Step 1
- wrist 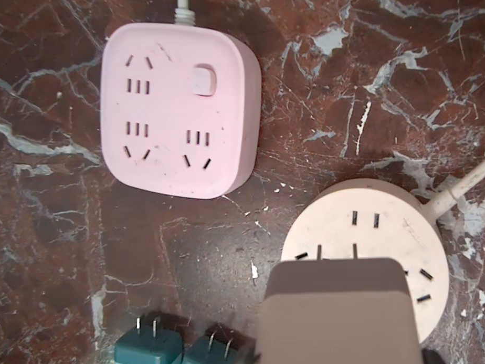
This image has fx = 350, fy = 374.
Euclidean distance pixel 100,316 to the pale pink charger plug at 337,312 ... 0.284m
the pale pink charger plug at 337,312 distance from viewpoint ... 0.089m
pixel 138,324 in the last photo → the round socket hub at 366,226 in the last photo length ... 0.197m
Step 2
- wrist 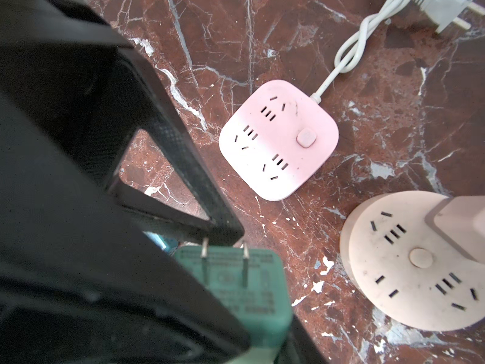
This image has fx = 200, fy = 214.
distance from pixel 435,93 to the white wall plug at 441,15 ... 0.064m
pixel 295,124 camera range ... 0.208m
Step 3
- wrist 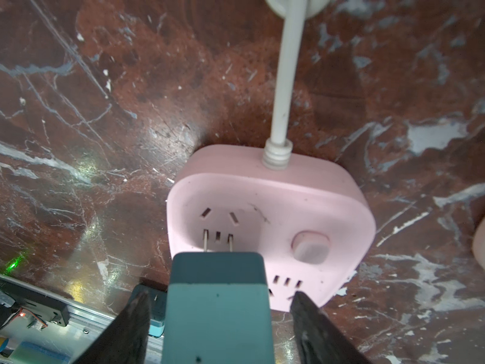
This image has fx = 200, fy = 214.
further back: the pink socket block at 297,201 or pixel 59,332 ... pixel 59,332
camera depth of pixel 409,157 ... 0.107m
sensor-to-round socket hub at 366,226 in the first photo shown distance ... 0.196m
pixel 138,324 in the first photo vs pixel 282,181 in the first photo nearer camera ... pixel 282,181 in the first photo
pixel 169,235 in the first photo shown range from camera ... 0.290m
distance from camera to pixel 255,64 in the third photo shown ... 0.089m
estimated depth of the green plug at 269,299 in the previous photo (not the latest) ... 0.064m
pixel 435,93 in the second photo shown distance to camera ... 0.218m
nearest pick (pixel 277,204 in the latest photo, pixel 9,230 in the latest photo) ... pixel 277,204 in the latest photo
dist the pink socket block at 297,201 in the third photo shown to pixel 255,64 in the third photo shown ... 0.058m
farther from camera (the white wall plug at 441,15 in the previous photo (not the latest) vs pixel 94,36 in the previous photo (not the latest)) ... the white wall plug at 441,15 in the previous photo (not the latest)
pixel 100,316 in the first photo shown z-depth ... 0.331m
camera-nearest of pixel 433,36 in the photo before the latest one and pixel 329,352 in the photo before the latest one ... pixel 329,352 in the photo before the latest one
